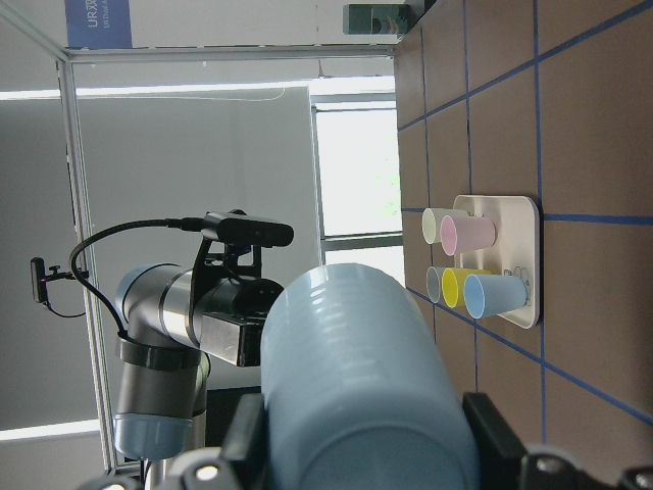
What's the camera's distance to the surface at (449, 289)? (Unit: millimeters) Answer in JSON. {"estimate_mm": 929}
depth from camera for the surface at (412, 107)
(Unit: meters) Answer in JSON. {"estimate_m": 1.285}
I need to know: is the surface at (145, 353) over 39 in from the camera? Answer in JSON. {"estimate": false}
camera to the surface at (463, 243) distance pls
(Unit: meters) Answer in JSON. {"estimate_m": 0.873}
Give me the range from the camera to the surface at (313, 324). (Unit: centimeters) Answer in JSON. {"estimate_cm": 14.6}
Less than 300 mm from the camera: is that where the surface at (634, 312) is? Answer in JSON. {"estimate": false}
